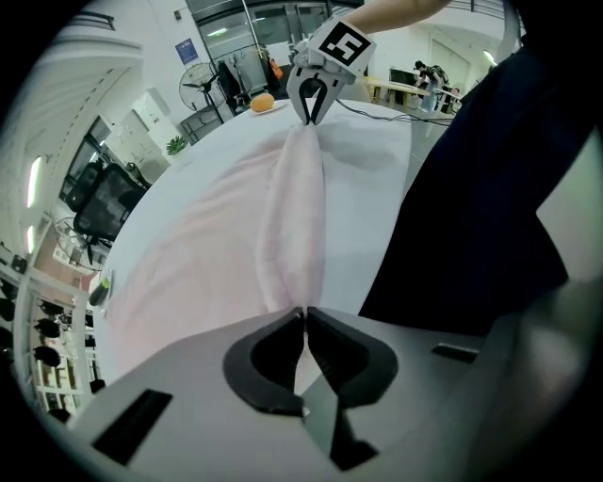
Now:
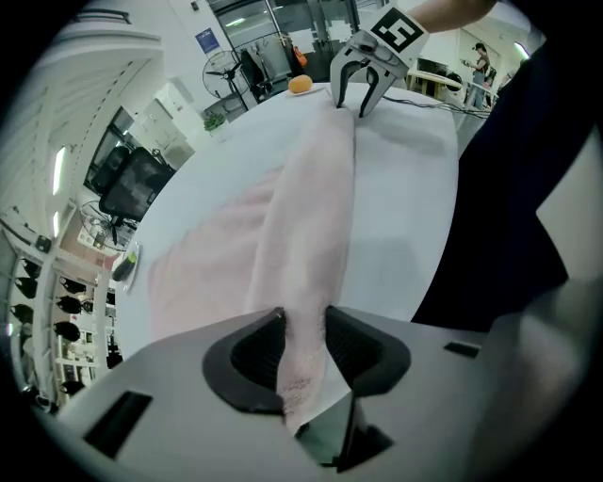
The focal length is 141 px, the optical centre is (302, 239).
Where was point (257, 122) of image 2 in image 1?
[218, 145]
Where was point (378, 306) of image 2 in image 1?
hidden
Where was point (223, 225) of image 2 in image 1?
[176, 259]
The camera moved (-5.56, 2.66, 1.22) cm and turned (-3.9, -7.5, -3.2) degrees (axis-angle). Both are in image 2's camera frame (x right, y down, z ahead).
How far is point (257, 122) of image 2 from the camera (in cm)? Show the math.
Match in image 1: (218, 145)
Lens distortion: too large to triangulate
Depth by eye ~ 32.6 cm
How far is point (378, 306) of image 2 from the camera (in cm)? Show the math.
Match in image 1: hidden, so can't triangulate
Depth by eye ~ 9.9 cm
